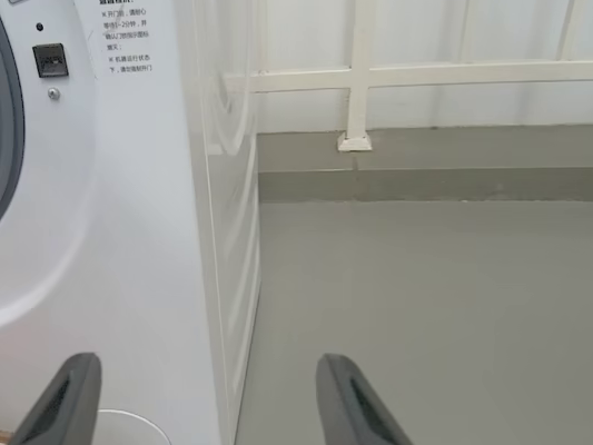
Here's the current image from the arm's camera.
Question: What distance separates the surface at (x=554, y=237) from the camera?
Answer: 1021 mm

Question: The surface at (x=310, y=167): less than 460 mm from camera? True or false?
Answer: false

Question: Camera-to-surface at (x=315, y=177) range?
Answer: 1146 mm

